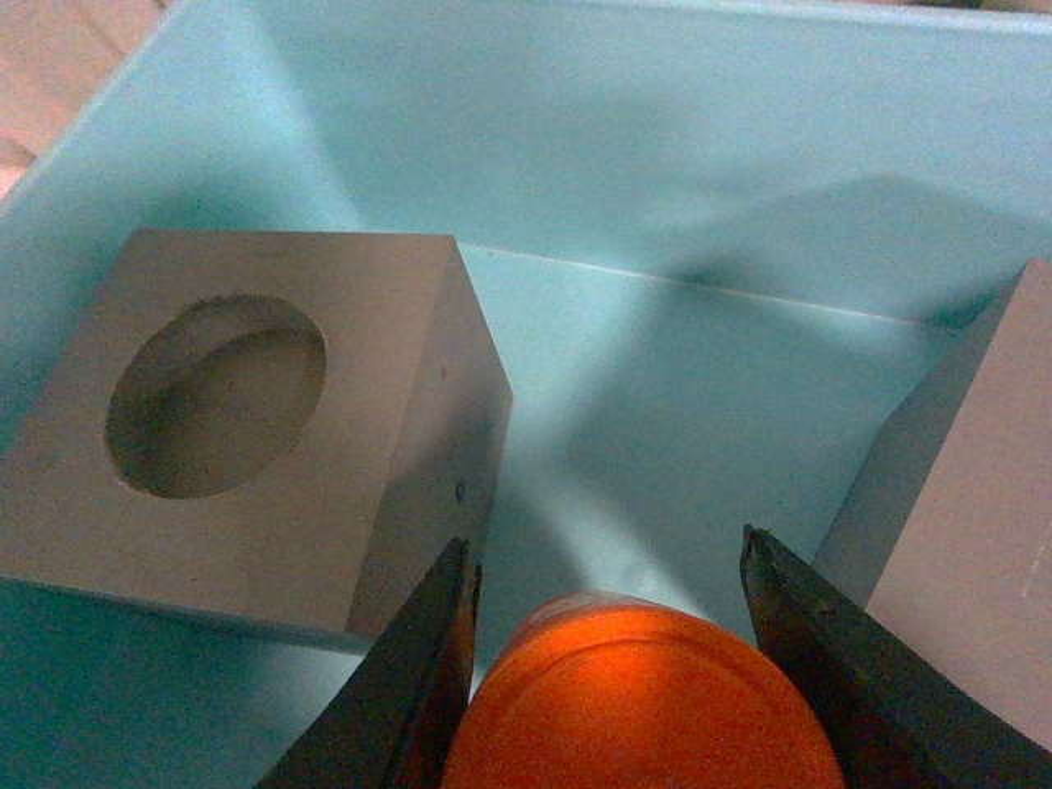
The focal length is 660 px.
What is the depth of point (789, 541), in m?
0.196
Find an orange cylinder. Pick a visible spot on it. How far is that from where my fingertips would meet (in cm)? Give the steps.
Where the fingertips would meet: pixel (578, 549), depth ≈ 10.0 cm
Orange cylinder: pixel (641, 699), depth ≈ 6.9 cm
Forward = object depth − fingertip depth = 6.9 − 10.0 = -3.1 cm
Right of the fingertips ≈ 0.4 cm
Down from the fingertips ≈ 0.9 cm
Distance = √(forward² + right² + down²) = √((-3.1)² + 0.4² + 0.9²) = 3.3 cm
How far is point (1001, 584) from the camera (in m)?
0.107
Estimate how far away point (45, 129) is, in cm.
28.1
